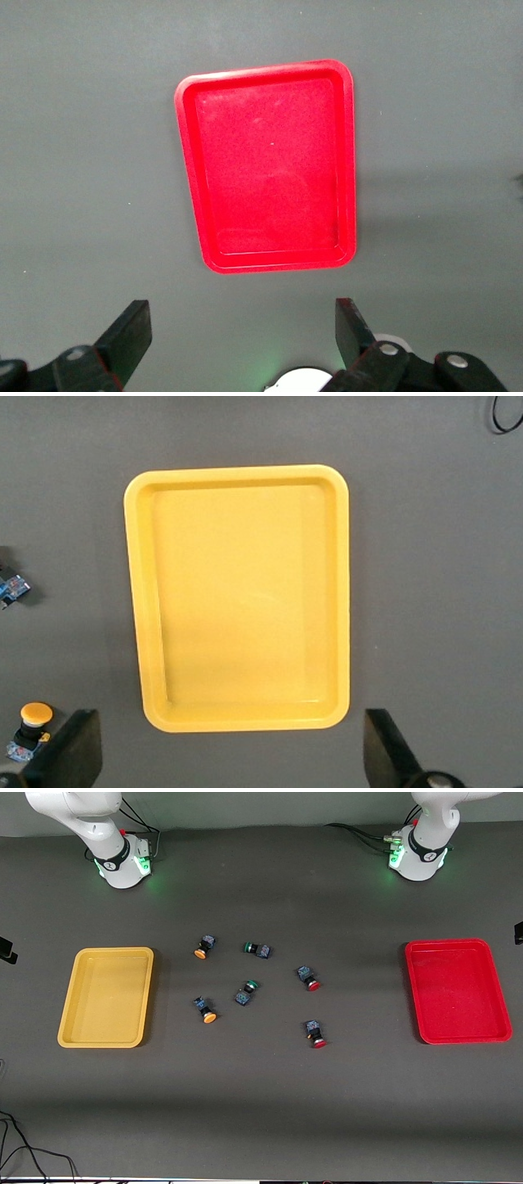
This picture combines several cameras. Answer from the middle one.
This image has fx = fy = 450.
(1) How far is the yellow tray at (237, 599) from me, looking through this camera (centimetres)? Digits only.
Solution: 57.9
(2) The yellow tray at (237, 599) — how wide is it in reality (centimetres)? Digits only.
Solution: 26.6
